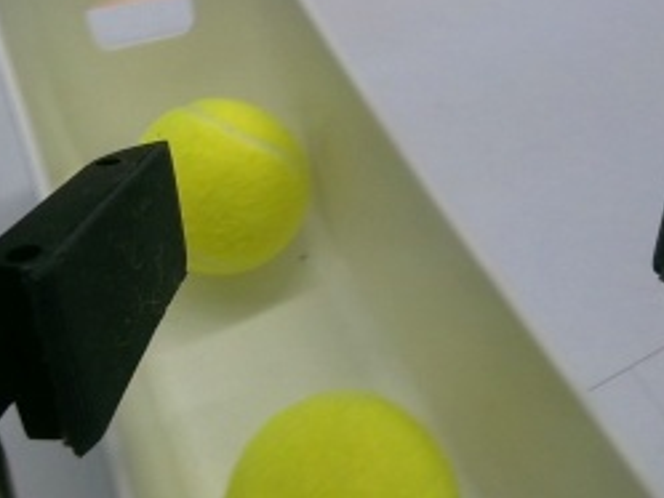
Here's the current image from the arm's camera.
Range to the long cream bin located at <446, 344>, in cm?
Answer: 17.7 cm
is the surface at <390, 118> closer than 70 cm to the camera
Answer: yes
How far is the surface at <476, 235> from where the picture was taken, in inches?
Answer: 10.4 in
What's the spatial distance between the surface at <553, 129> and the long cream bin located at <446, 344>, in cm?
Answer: 17.9 cm
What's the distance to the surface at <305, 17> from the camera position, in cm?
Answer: 19.8 cm
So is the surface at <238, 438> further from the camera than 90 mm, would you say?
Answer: yes
